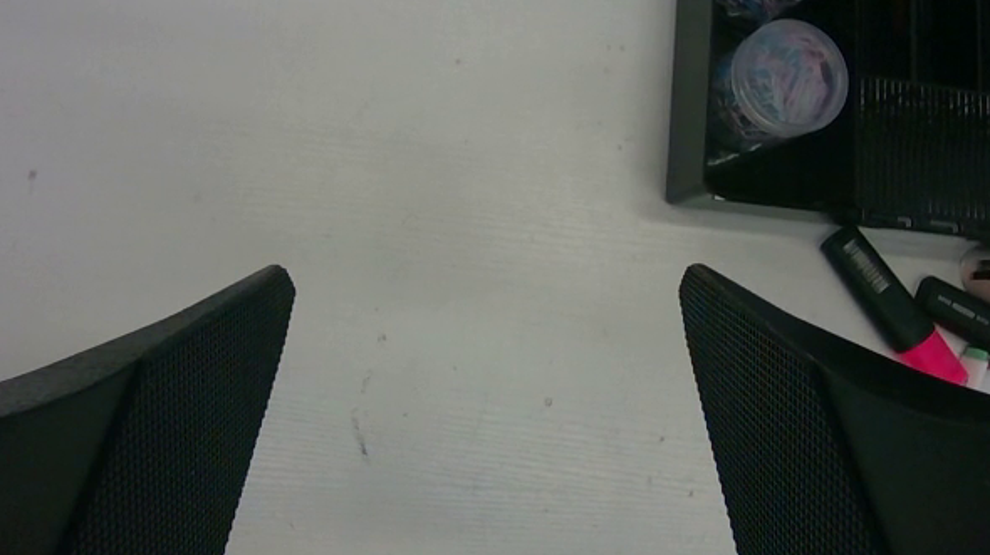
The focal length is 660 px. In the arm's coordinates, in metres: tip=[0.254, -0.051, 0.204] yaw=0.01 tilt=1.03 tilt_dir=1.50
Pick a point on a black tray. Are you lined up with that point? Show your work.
Black tray: at (930, 148)
Spot straight below the gripper: (446, 322)
Error right in the picture ≈ 0.268 m
Error up in the picture ≈ 0.095 m
Picture right, in the arm's axes = (cos(yaw), sin(yaw)) = (cos(0.01), sin(0.01)) = (1.000, 0.010)
Picture up, in the arm's axes = (-sin(yaw), cos(yaw)) = (-0.010, 1.000)
Move = error right × picture right + error up × picture up = 0.268 × (1.000, 0.010) + 0.095 × (-0.010, 1.000) = (0.267, 0.098) m
New position = tip + move = (0.254, -0.051) + (0.267, 0.098) = (0.521, 0.047) m
Distance to move = √(0.267² + 0.098²) = 0.284 m
Lined up (within 0.02 m)? 0.284 ≥ 0.02, so no
